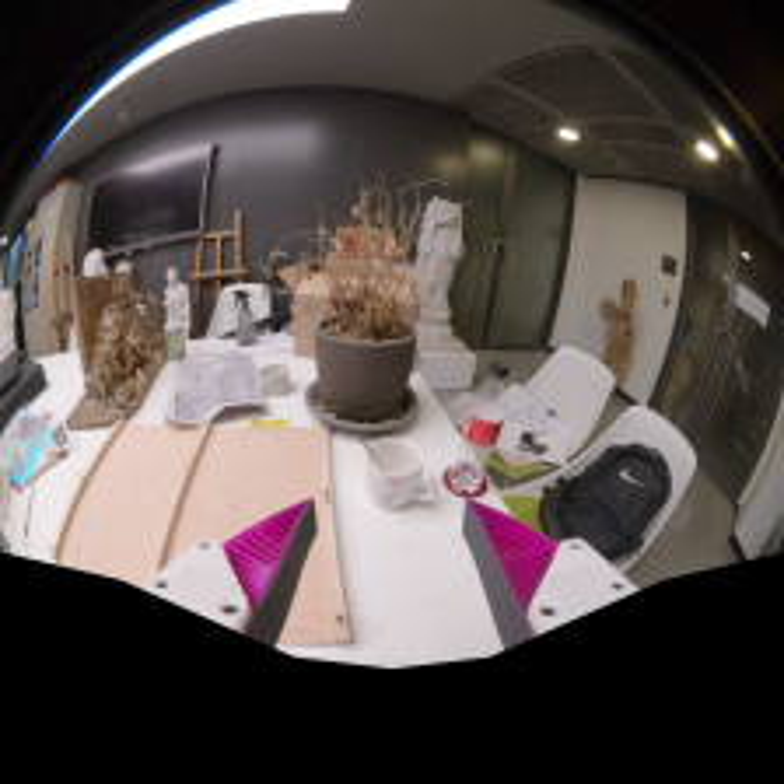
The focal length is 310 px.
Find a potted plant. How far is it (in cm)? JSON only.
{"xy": [365, 344], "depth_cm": 56.8}
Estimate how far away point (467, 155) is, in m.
2.267
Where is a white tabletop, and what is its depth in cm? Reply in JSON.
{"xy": [404, 579], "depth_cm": 36.4}
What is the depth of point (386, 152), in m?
2.101
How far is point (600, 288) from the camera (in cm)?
296.3
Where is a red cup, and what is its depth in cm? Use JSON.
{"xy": [484, 432], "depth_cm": 45.3}
